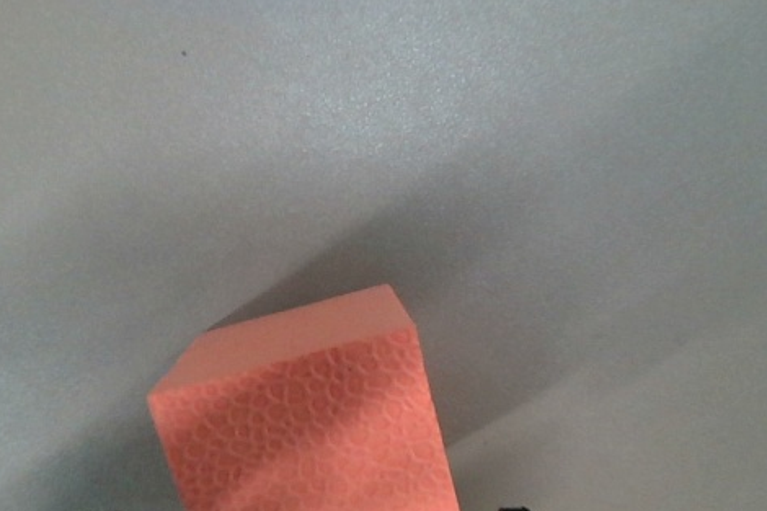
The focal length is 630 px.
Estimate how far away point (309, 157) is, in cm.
18.6
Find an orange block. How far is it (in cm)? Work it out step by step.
Location: (294, 415)
Edges: (181, 492), (436, 425)
Size in pixels = √((436 - 181)² + (492 - 425)²) = 264 px
True size ≈ 5.7 cm
Depth = focal length · true size / size in pixels = 630 · 5.7 / 264 = 13.6 cm
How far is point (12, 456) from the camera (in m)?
0.196
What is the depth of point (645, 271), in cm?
19.6
